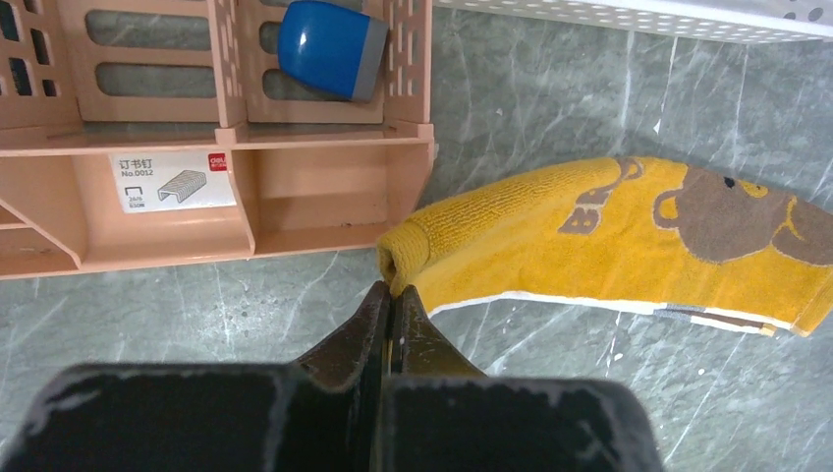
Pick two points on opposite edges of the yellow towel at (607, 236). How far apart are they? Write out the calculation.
Physical size ≈ 11.8 cm
Edges: (603, 306), (612, 158)
Apparent size = √((612 - 603)² + (306 - 158)²) = 148 px
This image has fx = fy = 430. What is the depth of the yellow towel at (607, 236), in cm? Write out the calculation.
Distance from the camera = focal length · physical size / apparent size = 430 · 11.8 / 148 = 34.3 cm
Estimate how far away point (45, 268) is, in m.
0.206
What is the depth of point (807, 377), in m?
0.472
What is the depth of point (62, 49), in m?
0.202
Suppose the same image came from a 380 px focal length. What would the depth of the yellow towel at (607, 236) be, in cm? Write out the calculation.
Distance from the camera = focal length · physical size / apparent size = 380 · 11.8 / 148 = 30.3 cm
